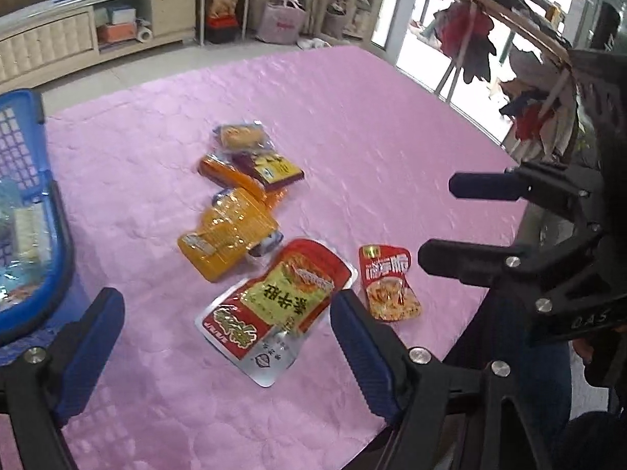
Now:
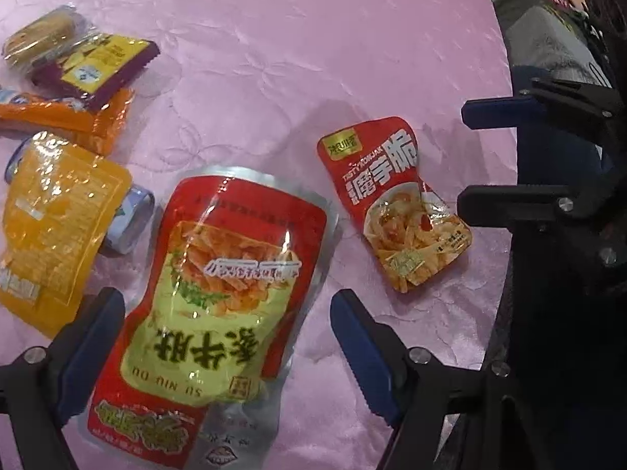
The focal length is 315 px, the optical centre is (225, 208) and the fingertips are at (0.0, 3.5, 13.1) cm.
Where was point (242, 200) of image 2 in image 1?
[319, 252]
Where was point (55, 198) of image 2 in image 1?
[242, 218]
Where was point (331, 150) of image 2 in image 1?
[365, 252]
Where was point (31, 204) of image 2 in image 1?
[227, 215]
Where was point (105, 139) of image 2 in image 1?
[267, 206]
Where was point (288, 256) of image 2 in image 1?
[330, 281]
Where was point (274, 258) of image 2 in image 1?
[324, 278]
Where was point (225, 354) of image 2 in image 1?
[291, 304]
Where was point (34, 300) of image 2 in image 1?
[209, 254]
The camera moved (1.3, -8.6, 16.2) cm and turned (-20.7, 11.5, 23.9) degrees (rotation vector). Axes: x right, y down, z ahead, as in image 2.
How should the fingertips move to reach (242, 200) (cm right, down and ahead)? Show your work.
Same point in image 1: (319, 252)
Lens distortion: small
With the camera's turn undone = (319, 252) rotated by (20.7, -11.5, -23.9) degrees = (242, 111)
Shift in y = 111 - 200 = -89 px
Pixels from centre = 111 - 208 = -97 px
Depth = (focal length · move down - pixels from centre · move ahead) / shift = (315 · (-8.6) - (-97) · 16.2) / (-89) = (-2709 - (-1571.4)) / (-89) = -1137.6 / (-89) = 12.8 cm
Right of the camera = (x - centre x) · depth / focal length = (242 - 225) · 12.8 / 315 = 0.7 cm
Down from the camera = (y - centre y) · depth / focal length = (200 - 208) · 12.8 / 315 = -0.3 cm
Offset = (right, down, depth) - fingertips = (0.7, -0.3, 12.8) - (0.0, 3.5, 13.1) = (0.7, -3.8, -0.3) cm
If I closed now, would that point be between the fingertips? no
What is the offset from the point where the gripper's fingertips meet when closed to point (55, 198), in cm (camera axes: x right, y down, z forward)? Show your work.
Same point in image 1: (242, 218)
Lens distortion: too large to triangulate
Depth by eye ≈ 12.6 cm
Right of the camera ≈ -7.6 cm
Down from the camera ≈ -0.5 cm
Offset = (right, down, depth) - fingertips = (-7.6, -0.5, 12.6) - (0.0, 3.5, 13.1) = (-7.6, -4.0, -0.5) cm
If I closed now, would that point be between the fingertips? no
